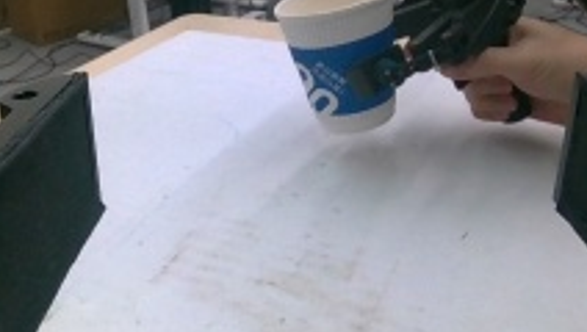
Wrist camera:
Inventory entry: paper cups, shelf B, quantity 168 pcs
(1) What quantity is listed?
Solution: The listed quantity is 168 pcs.
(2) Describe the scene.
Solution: A hand holding a black gripper-like device is at the upper right, with a blue and white paper cup at its end. Below is a white surface with faint brownish marks. Dark gripper parts show at the left and right edges, and cables lie on the floor in the background.
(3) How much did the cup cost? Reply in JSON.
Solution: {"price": null, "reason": "can't tell the price from the photo"}
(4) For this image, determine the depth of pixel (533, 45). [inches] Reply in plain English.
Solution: 15.7 inches or so.
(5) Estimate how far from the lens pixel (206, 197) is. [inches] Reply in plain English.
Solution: I'd say 16.3 inches.
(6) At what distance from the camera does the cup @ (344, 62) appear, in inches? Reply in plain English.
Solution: It's 15.4 inches away.
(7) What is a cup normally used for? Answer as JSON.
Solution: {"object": "cup", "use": "holding drinks"}
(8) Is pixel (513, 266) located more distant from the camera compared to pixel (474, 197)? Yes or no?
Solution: No
